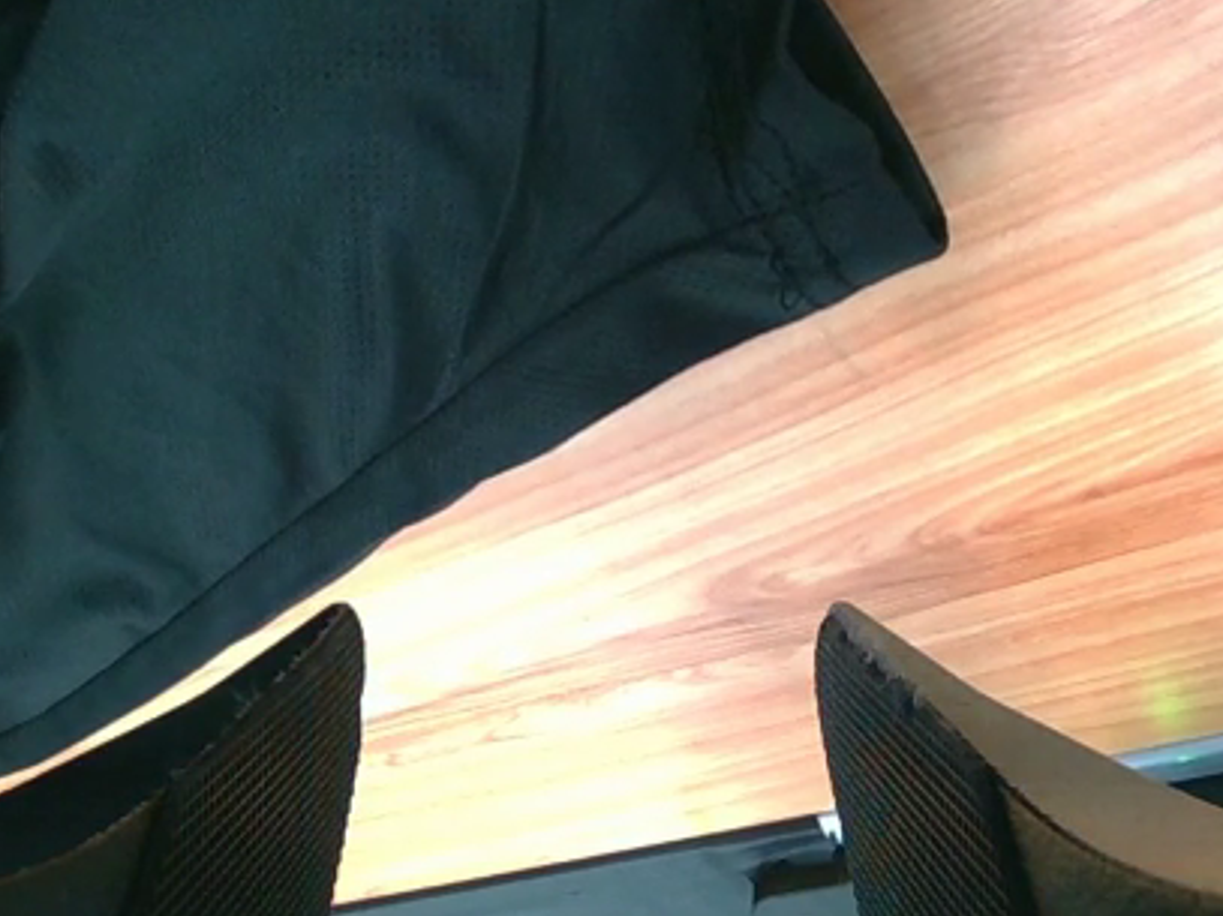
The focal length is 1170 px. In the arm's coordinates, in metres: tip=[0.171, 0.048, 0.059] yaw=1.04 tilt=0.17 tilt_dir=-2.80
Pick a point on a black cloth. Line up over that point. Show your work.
Black cloth: pixel (187, 160)
Spot straight below the gripper: (633, 399)
Offset right in the picture ≈ -0.061 m
Offset up in the picture ≈ 0.040 m
Picture right, in the arm's axes = (cos(yaw), sin(yaw)) = (cos(1.04), sin(1.04)) = (0.506, 0.862)
Picture up, in the arm's axes = (-sin(yaw), cos(yaw)) = (-0.862, 0.506)
Move = offset right * picture right + offset up * picture up = -0.061 * (0.506, 0.862) + 0.040 * (-0.862, 0.506) = (-0.065, -0.032) m
New position = tip + move = (0.171, 0.048) + (-0.065, -0.032) = (0.106, 0.016) m
Length of the move = sqrt((-0.065)^2 + (-0.032)^2) = 0.072 m
Lined up to begin with (within 0.02 m)? 0.072 >= 0.02, so no
